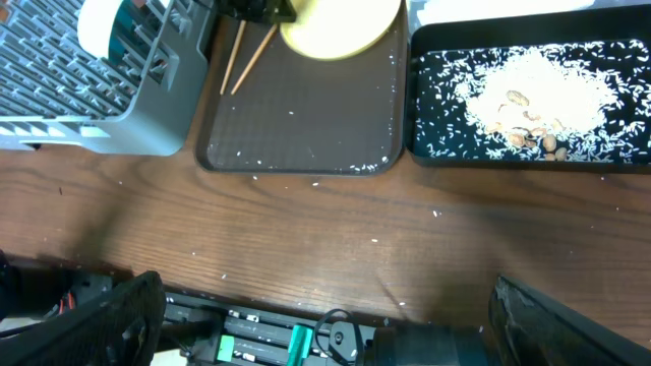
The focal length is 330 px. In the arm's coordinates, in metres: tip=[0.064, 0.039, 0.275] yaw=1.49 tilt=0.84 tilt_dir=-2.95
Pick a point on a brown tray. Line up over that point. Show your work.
Brown tray: pixel (305, 122)
Going straight down, the gripper lands at: (400, 308)
Gap right in the picture ≈ -0.110 m
Gap up in the picture ≈ 0.241 m
Picture right, in the arm's axes = (cos(yaw), sin(yaw)) = (cos(1.49), sin(1.49)) = (0.081, 0.997)
Picture up, in the arm's axes = (-sin(yaw), cos(yaw)) = (-0.997, 0.081)
Move = gap right * picture right + gap up * picture up = -0.110 * (0.081, 0.997) + 0.241 * (-0.997, 0.081) = (-0.249, -0.090) m
Goal = tip + move = (0.064, 0.039) + (-0.249, -0.090) = (-0.185, -0.051) m
Length of the move = sqrt((-0.249)^2 + (-0.090)^2) = 0.265 m
Lined up before moving (within 0.02 m)? 0.265 >= 0.02, so no
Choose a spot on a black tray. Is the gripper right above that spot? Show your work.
Black tray: pixel (419, 153)
Going straight down, the gripper lands at: (400, 308)
Gap right in the picture ≈ 0.036 m
Gap up in the picture ≈ 0.175 m
Picture right, in the arm's axes = (cos(yaw), sin(yaw)) = (cos(1.49), sin(1.49)) = (0.081, 0.997)
Picture up, in the arm's axes = (-sin(yaw), cos(yaw)) = (-0.997, 0.081)
Move = gap right * picture right + gap up * picture up = 0.036 * (0.081, 0.997) + 0.175 * (-0.997, 0.081) = (-0.172, 0.050) m
Goal = tip + move = (0.064, 0.039) + (-0.172, 0.050) = (-0.108, 0.089) m
Length of the move = sqrt((-0.172)^2 + 0.050^2) = 0.179 m
Lined up (within 0.02 m)? 0.179 >= 0.02, so no
